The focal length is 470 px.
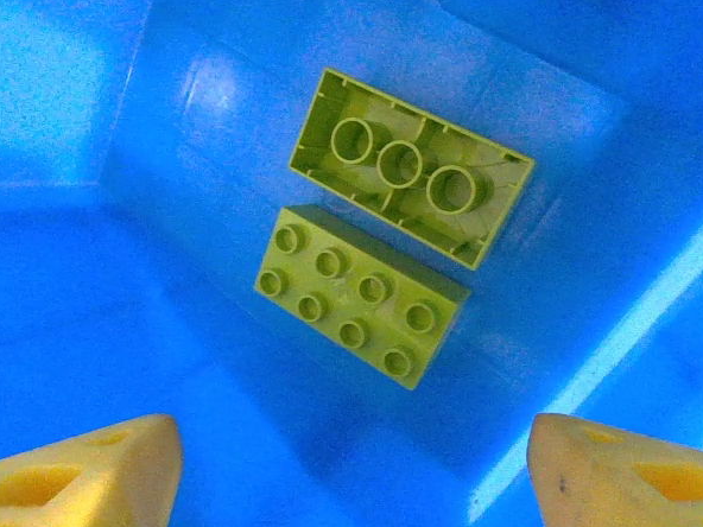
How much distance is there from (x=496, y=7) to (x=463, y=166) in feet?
0.151

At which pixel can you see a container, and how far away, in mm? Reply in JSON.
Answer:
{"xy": [71, 274], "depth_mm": 160}

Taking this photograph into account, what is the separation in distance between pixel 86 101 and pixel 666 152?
20.3 centimetres

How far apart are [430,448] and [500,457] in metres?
0.023

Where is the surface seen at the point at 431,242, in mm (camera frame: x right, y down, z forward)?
(22, -6, 128)

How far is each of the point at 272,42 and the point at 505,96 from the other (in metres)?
0.084

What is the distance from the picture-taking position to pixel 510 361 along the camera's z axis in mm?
144

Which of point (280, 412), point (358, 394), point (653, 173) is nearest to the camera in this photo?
point (653, 173)

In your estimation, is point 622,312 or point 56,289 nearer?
point 622,312

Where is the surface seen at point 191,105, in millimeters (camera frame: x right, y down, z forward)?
(-63, -63, 183)

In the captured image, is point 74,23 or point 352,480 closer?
point 352,480

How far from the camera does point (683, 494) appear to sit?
0.071m

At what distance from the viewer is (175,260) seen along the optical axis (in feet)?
0.633

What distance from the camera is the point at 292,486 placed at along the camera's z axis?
0.128 meters

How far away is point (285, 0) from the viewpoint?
0.159 meters

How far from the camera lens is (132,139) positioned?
7.86 inches

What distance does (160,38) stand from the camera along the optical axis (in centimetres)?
18.4

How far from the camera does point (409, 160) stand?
13.5cm
